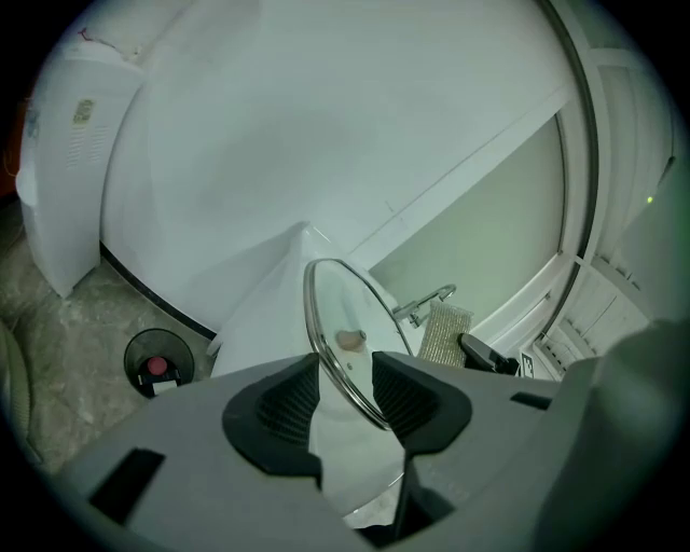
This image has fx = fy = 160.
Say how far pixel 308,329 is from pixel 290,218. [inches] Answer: 14.3 inches
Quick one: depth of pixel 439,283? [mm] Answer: 848 millimetres
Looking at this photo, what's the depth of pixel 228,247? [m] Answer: 0.437 metres
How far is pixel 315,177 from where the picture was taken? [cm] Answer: 37.7 centimetres
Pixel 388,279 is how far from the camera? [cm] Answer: 78.3 centimetres
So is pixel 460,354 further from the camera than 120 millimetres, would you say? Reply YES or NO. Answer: YES
